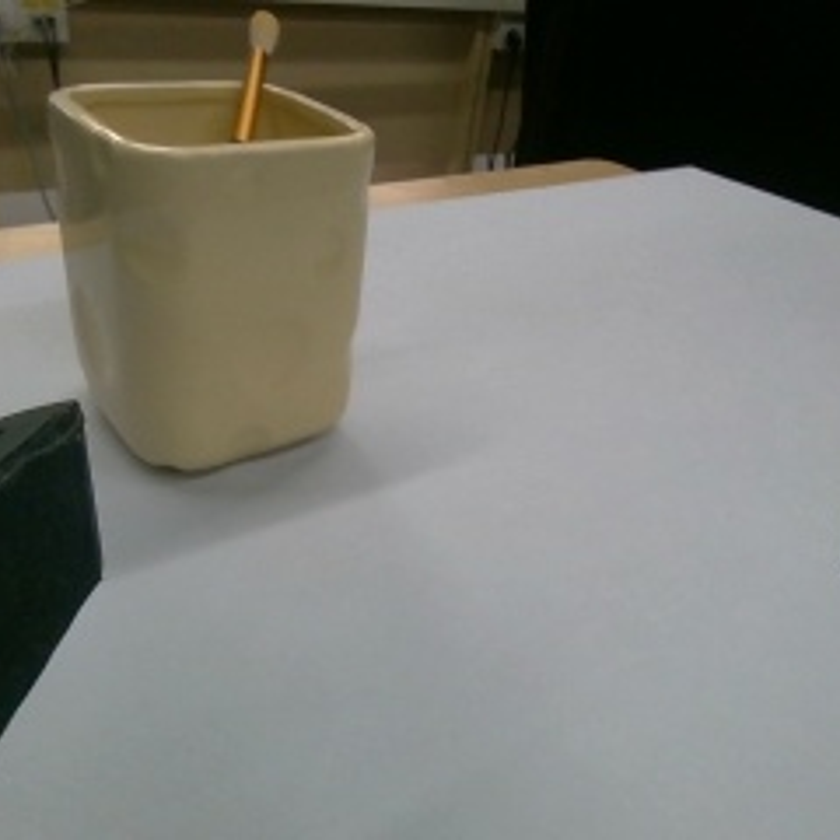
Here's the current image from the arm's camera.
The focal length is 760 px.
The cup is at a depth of 209 mm.
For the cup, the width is 98 mm.
